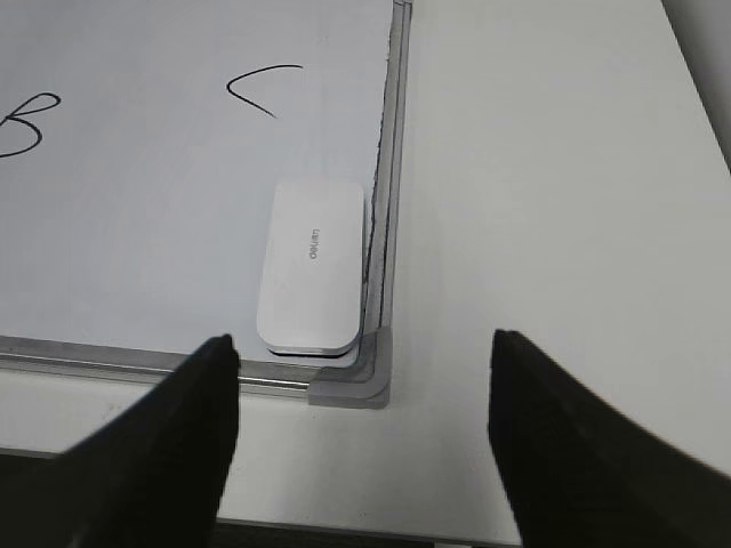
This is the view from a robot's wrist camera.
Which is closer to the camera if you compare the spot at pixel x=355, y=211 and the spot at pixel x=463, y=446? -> the spot at pixel x=463, y=446
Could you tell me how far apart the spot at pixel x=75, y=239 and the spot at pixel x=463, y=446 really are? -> around 28.4cm
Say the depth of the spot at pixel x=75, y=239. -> around 38.0cm
